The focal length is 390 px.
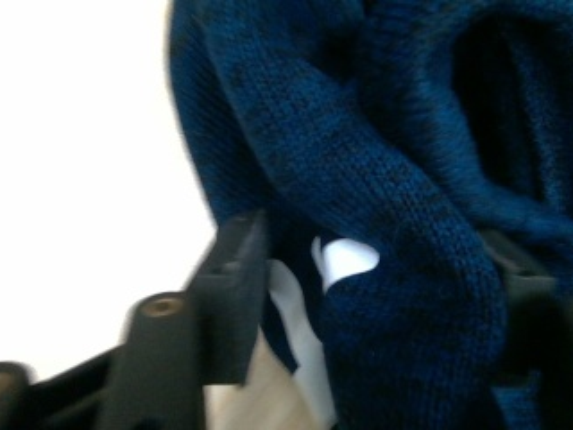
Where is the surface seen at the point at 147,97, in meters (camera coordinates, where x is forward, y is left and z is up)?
(0.137, 0.047, 0.040)

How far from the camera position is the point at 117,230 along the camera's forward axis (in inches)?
5.20

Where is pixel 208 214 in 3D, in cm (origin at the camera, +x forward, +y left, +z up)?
(12.5, 2.4, 0.0)

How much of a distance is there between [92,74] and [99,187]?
0.132 feet

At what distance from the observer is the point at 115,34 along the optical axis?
141 millimetres

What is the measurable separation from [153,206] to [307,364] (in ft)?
0.238

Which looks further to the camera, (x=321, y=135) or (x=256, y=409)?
(x=256, y=409)

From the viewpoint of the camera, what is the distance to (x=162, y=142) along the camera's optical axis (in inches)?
5.31

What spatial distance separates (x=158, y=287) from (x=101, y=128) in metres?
0.058

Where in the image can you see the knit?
[423, 296]

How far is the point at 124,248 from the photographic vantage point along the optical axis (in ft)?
0.430

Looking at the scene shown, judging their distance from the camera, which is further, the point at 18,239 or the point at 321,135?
the point at 18,239

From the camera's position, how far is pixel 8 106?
0.140 metres

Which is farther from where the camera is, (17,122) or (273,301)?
(17,122)

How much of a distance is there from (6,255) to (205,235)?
65 mm

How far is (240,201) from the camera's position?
0.339 ft

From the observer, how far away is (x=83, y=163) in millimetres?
136

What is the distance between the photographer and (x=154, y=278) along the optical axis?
12.9 centimetres
